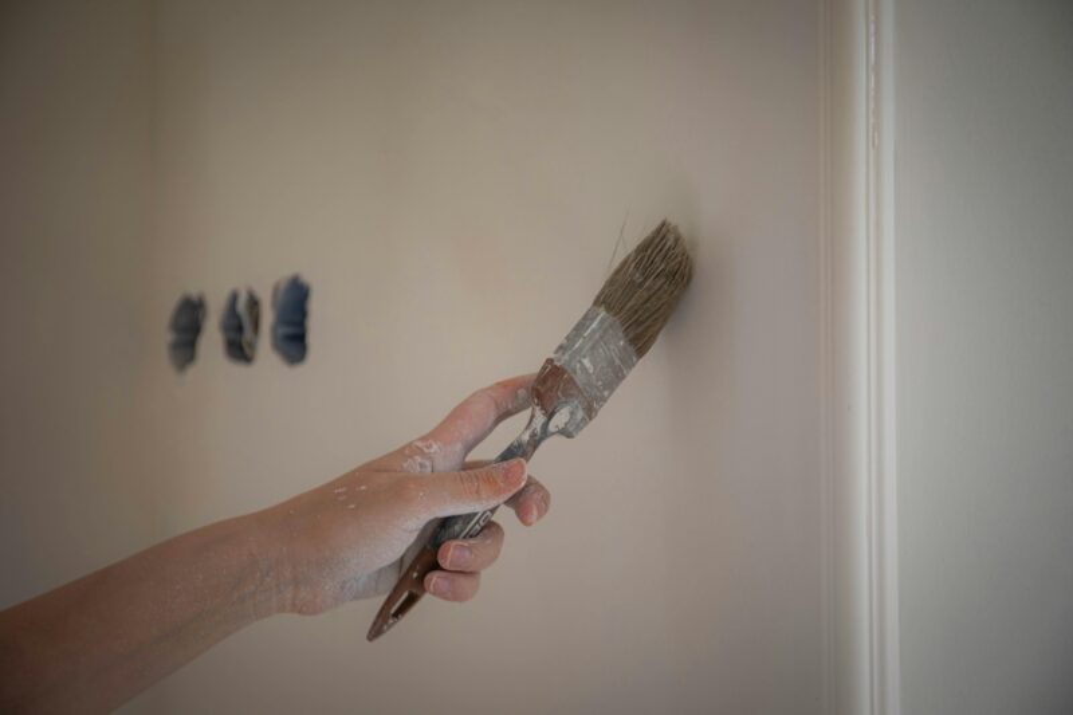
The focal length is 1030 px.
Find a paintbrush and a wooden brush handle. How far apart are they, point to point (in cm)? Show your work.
Paintbrush: pixel (573, 381), depth ≈ 47.6 cm
Wooden brush handle: pixel (449, 533), depth ≈ 49.2 cm
Gap across the image ≈ 9.3 cm
Depth gap = 49.2 − 47.6 = 1.6 cm
Straight-line distance = √(gap across the image² + depth gap²) = √(9.3² + 1.6²) = 9.4 cm
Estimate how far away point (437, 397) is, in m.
0.638
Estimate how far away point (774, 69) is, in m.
0.479
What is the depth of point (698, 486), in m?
0.509
